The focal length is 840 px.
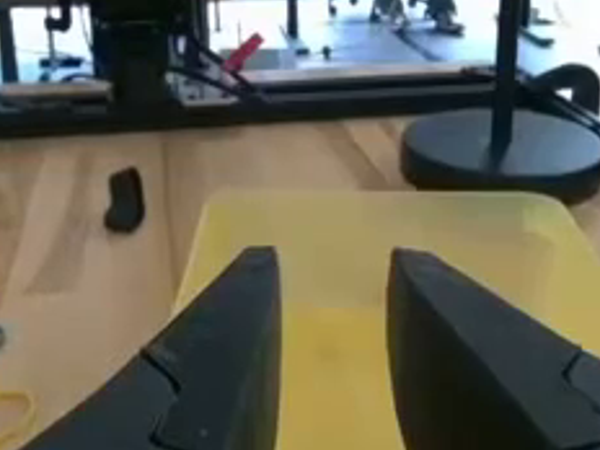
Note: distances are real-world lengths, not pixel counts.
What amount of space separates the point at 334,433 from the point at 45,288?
0.205 meters

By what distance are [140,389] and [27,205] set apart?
0.558 metres

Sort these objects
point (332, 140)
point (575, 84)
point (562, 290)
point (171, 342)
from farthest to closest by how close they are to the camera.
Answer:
point (575, 84) → point (332, 140) → point (562, 290) → point (171, 342)

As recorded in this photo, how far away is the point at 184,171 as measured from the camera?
2.162 feet

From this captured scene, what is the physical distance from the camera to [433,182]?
614mm

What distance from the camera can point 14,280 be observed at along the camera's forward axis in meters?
0.497

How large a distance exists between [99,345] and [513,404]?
15.35 inches

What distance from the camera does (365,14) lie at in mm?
4543

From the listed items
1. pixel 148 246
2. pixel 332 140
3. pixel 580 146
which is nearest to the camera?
pixel 148 246

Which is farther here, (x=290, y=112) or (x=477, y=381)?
(x=290, y=112)

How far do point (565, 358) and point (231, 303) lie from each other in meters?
0.032

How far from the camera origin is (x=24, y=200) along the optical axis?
1.987 ft

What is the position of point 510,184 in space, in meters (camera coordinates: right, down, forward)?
(0.144, -0.028, 0.587)

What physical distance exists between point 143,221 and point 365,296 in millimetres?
179

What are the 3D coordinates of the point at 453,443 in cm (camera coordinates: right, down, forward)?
(1.5, 2.1, 8.5)

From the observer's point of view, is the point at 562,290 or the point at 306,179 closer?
the point at 562,290

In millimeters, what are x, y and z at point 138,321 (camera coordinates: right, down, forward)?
(-88, 52, 460)

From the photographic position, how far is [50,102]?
76.5 centimetres

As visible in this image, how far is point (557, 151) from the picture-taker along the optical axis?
0.627 m

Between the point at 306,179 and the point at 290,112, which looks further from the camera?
the point at 290,112

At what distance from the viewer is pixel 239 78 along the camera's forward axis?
2.560ft

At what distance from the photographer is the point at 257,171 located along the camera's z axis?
65.9 centimetres

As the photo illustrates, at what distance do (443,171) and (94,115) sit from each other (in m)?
0.318
